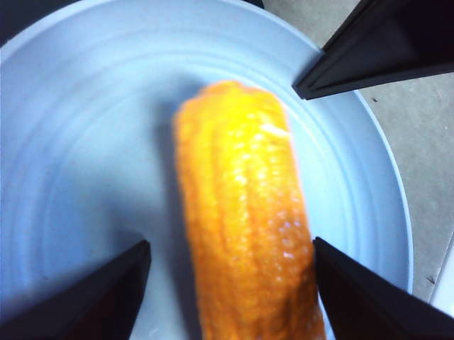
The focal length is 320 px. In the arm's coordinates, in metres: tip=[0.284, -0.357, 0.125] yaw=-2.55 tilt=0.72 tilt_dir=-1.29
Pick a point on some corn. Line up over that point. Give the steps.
Corn: at (245, 234)
Where the gripper would land: (234, 247)
Gap right in the picture ≈ -0.003 m
Gap up in the picture ≈ 0.003 m
Picture right, in the arm's axes = (cos(yaw), sin(yaw)) = (cos(-2.55), sin(-2.55)) = (-0.830, -0.558)
Picture up, in the arm's axes = (-sin(yaw), cos(yaw)) = (0.558, -0.830)
Move = gap right × picture right + gap up × picture up = -0.003 × (-0.830, -0.558) + 0.003 × (0.558, -0.830) = (0.004, -0.001) m
Goal = tip + move = (0.284, -0.357) + (0.004, -0.001) = (0.288, -0.358) m
Distance to move = √(0.004² + (-0.001)²) = 0.004 m
Lined up before moving (within 0.02 m)? 0.004 < 0.02, so yes
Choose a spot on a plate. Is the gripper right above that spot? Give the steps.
Plate: at (84, 142)
Where the gripper would land: (234, 247)
Gap right in the picture ≈ -0.060 m
Gap up in the picture ≈ 0.043 m
Picture right, in the arm's axes = (cos(yaw), sin(yaw)) = (cos(-2.55), sin(-2.55)) = (-0.830, -0.558)
Picture up, in the arm's axes = (-sin(yaw), cos(yaw)) = (0.558, -0.830)
Move = gap right × picture right + gap up × picture up = -0.060 × (-0.830, -0.558) + 0.043 × (0.558, -0.830) = (0.074, -0.002) m
Goal = tip + move = (0.284, -0.357) + (0.074, -0.002) = (0.358, -0.359) m
Distance to move = √(0.074² + (-0.002)²) = 0.074 m
Lined up (within 0.02 m)? 0.074 ≥ 0.02, so no
